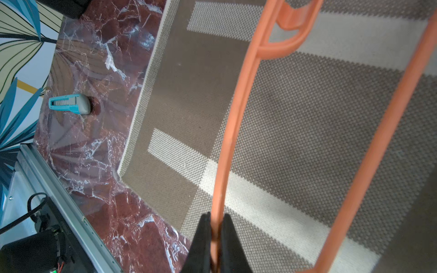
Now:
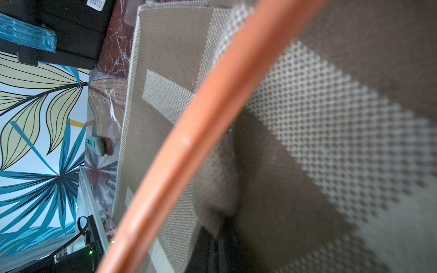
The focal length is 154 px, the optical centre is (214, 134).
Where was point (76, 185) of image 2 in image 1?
[11, 169]
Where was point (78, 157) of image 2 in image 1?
[19, 133]
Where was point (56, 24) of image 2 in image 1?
out of view
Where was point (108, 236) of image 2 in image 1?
[85, 209]
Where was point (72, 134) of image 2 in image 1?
[17, 100]
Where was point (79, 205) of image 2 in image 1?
[14, 195]
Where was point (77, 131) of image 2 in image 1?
[25, 97]
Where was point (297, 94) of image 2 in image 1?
out of view
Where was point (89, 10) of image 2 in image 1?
out of view
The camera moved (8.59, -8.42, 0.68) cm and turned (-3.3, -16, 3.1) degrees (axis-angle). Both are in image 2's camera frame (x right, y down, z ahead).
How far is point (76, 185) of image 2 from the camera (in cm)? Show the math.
In image 1: (11, 169)
Lens distortion: small
Without the rotation = (11, 169) rotated by (3.3, 16, -3.1) degrees = (101, 160)
Shift in x = 101 - 76 = 25 px
Pixels from centre = 101 - 214 = -113 px
Depth = (focal length * move right - pixels from centre * move ahead) / shift = (154 * 8.59 - (-113) * 0.68) / 25 = (1322.86 - (-76.84)) / 25 = 1399.7 / 25 = 56.0 cm
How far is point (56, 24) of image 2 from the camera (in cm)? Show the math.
In image 1: out of view, so can't triangulate
Depth by eye ≈ 25.2 cm
